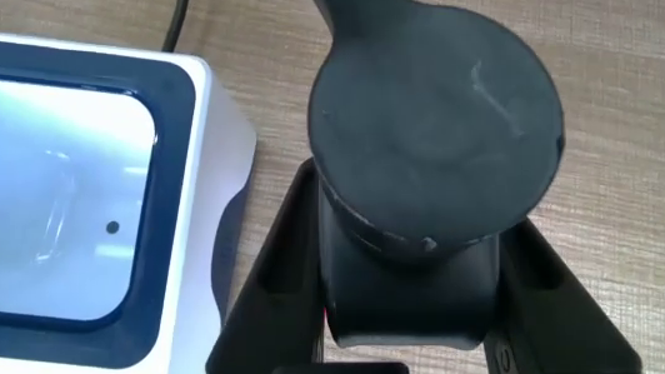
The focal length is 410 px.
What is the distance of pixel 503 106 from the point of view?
0.060 m

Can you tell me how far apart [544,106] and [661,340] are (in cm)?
18.0

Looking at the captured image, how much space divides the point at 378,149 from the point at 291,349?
1.51 inches

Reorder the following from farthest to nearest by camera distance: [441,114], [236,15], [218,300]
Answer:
[236,15] > [218,300] > [441,114]

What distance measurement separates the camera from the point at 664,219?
0.610 ft

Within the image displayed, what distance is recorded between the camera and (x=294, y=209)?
10.3cm

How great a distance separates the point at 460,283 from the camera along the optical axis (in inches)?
3.02

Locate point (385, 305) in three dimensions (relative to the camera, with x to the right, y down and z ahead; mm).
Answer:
(10, 23, 77)

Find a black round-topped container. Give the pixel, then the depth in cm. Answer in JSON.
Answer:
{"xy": [433, 140], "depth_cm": 5.9}

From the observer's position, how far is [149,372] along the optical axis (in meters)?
0.122

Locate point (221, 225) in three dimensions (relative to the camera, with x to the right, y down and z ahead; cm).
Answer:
(-4.3, 1.5, 16.4)

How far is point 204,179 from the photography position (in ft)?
0.459

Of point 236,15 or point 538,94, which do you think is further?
point 236,15

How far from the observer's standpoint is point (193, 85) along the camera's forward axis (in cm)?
13.1

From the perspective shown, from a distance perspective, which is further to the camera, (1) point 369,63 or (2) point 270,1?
(2) point 270,1

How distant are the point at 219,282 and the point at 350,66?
12.8 cm

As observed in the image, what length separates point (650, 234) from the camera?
18.4 cm

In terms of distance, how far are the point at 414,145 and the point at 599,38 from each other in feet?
0.712
